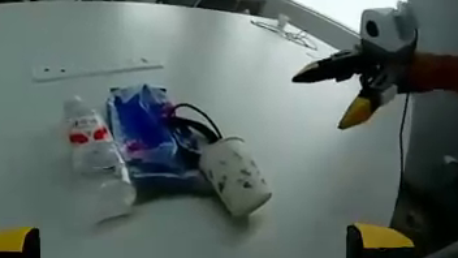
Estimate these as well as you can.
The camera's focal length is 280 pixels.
The estimated width of the white paper cup at pixel x=230, y=170 is 57 millimetres.
